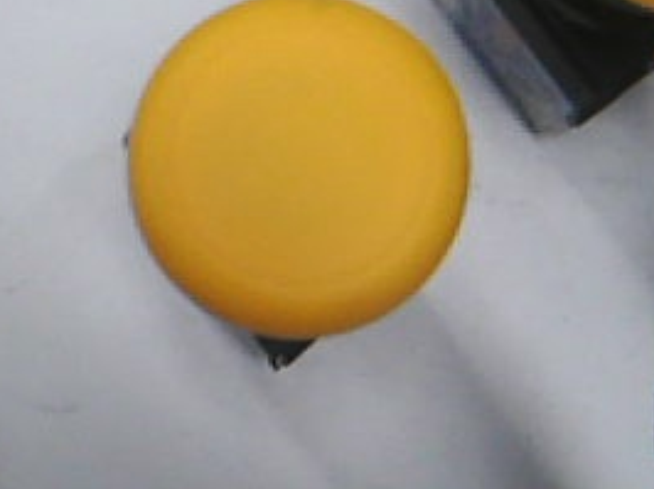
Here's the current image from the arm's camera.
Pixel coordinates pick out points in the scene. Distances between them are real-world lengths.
d(point (286, 391), point (406, 340)) ... 2 centimeters
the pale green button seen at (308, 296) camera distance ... not in the image
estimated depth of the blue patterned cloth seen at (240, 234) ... not in the image
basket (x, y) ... no basket in this image
measured depth of point (133, 52) ... 20 centimeters
